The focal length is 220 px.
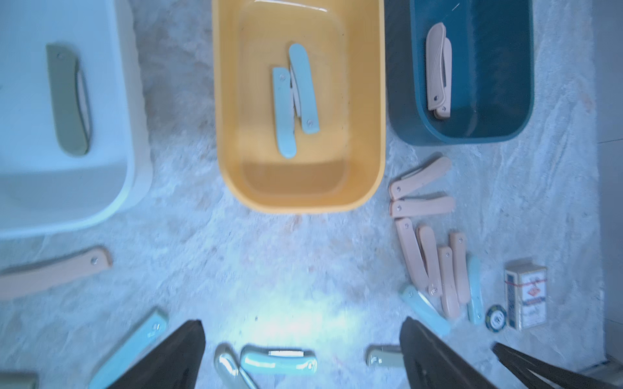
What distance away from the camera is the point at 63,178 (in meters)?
0.211

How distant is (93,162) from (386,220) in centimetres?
33.2

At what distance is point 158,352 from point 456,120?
1.239 ft

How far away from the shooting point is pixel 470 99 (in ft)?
1.000

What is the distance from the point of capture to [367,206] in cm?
28.2

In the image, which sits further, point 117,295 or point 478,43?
point 478,43

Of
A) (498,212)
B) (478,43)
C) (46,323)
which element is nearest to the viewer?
(46,323)

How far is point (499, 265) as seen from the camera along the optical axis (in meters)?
0.333

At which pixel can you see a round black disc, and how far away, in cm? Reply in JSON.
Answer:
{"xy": [495, 318], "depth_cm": 33.0}

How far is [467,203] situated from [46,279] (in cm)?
50.0

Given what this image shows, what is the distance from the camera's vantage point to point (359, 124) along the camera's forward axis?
0.255 metres

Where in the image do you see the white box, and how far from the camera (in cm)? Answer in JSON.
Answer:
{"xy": [128, 141], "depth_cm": 16.9}

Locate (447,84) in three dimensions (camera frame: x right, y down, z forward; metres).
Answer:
(0.190, -0.148, 0.288)

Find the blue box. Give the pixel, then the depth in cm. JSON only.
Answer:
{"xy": [525, 67], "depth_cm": 26.2}

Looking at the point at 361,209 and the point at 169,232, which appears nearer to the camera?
the point at 169,232

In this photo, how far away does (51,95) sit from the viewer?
0.204 meters

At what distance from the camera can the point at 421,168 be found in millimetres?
296

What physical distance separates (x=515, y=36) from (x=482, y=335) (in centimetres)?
38.5

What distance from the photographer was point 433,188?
30.1cm

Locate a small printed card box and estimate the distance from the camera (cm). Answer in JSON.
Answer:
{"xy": [525, 293], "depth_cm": 32.4}

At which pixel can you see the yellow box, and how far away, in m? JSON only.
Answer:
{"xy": [379, 100], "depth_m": 0.220}

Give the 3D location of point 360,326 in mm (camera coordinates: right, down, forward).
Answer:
(74, 151, 287)
